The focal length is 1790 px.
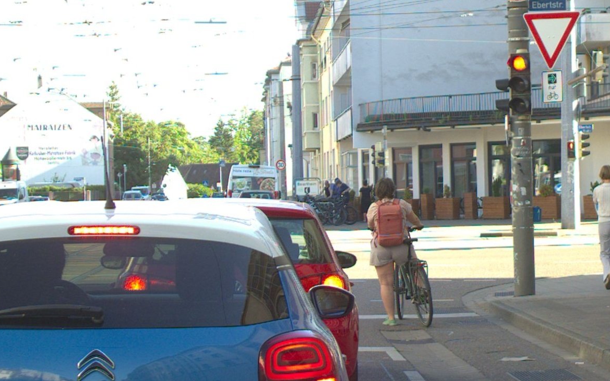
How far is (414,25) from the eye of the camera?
242 feet

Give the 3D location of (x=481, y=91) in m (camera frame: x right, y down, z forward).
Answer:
(7.31, -4.06, 73.96)

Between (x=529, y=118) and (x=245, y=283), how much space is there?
60.3 metres

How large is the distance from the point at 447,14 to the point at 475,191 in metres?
7.54

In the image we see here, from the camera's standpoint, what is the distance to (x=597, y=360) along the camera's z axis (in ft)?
51.5

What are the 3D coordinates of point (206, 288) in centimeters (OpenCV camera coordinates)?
(-32, 32, 588)

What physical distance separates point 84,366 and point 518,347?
11926mm

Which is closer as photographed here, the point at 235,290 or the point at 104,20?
the point at 235,290

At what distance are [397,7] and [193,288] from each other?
68.6 meters

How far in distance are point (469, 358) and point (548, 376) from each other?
225 centimetres

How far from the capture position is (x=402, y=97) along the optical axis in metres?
73.9

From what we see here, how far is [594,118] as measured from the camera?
64196mm

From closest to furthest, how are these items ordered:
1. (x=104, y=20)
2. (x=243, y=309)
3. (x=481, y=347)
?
(x=243, y=309), (x=481, y=347), (x=104, y=20)

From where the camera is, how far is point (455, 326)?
2010cm

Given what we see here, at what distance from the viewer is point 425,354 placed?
17.3 metres

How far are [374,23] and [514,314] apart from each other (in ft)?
176

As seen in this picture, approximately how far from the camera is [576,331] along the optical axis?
56.5 feet

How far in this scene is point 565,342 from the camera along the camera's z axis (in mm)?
17281

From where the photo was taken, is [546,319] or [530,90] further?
[530,90]

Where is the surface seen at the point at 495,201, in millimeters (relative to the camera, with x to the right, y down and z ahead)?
(7503, 458, 70317)

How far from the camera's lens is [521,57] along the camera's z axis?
243 feet

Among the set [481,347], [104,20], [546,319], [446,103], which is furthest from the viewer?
[446,103]

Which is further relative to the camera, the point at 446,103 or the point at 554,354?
the point at 446,103
